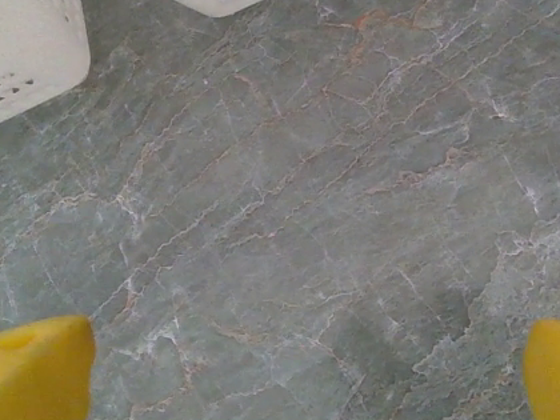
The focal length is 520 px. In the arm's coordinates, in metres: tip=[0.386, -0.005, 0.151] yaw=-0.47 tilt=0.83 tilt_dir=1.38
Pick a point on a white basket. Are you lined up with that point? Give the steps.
White basket: pixel (4, 32)
Where the gripper would land if it went straight down: (403, 337)
Error right in the image ≈ -0.145 m
Error up in the image ≈ 0.117 m
Image right, in the arm's axes = (cos(yaw), sin(yaw)) = (cos(-0.47), sin(-0.47)) = (0.892, -0.453)
Image up, in the arm's axes = (-sin(yaw), cos(yaw)) = (0.453, 0.892)
Move = error right · image right + error up · image up = -0.145 · (0.892, -0.453) + 0.117 · (0.453, 0.892) = (-0.076, 0.170) m
Goal = tip + move = (0.386, -0.005) + (-0.076, 0.170) = (0.310, 0.165) m
Distance to move = √((-0.076)² + 0.170²) = 0.186 m
Lined up (within 0.02 m)? 0.186 ≥ 0.02, so no
